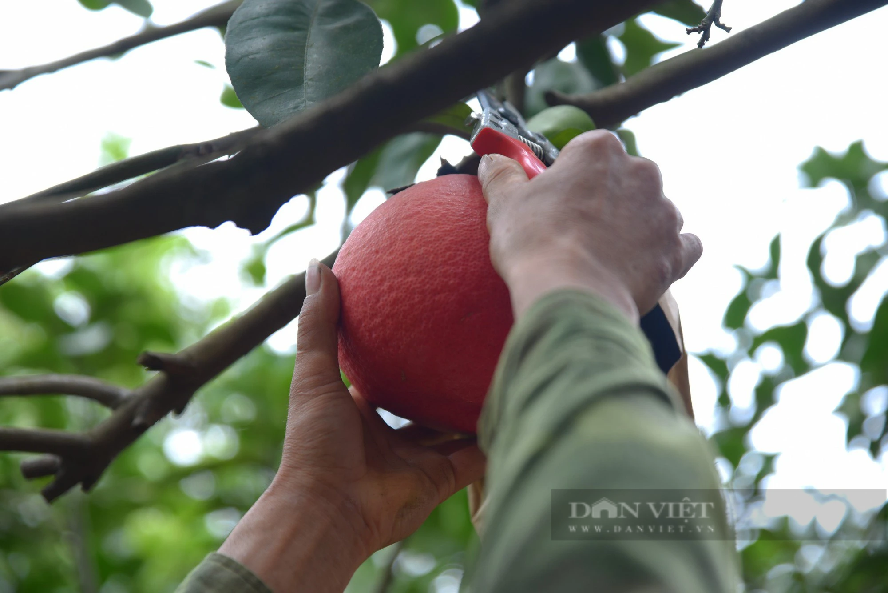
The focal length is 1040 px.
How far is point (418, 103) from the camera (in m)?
0.396
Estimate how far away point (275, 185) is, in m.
0.391
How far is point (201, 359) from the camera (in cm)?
63.3
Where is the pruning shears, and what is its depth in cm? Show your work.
Location: (533, 161)
Endpoints: (477, 92), (688, 404)
Size in the image = √((688 − 477)² + (404 − 92)²) = 377 px
Physical size ≈ 19.8 cm
Distance from the camera = focal length × physical size ÷ size in the image = 1040 × 19.8 ÷ 377 = 54.6 cm
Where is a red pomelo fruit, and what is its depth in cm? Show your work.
Location: (423, 304)
Endpoints: (422, 423), (425, 182)
Size in the image = √((425 − 422)² + (423 − 182)²) = 241 px
Physical size ≈ 11.8 cm
Distance from the camera = focal length × physical size ÷ size in the image = 1040 × 11.8 ÷ 241 = 50.9 cm
